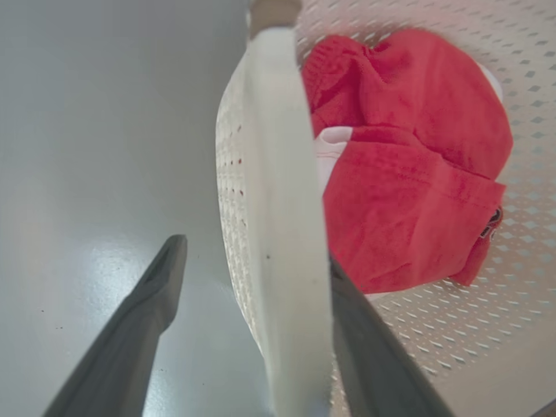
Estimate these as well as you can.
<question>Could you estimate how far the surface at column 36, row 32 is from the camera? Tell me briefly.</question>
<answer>6 inches.</answer>
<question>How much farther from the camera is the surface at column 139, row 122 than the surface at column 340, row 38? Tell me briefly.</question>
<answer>Around 1 inch deeper.</answer>
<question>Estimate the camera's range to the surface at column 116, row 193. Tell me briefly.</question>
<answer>Around 7 inches.</answer>
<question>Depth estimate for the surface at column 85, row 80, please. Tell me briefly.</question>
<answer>That's 6 inches.</answer>
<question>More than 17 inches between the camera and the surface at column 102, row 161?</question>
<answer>no</answer>
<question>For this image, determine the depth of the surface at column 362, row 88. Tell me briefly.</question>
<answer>6 inches from the camera.</answer>
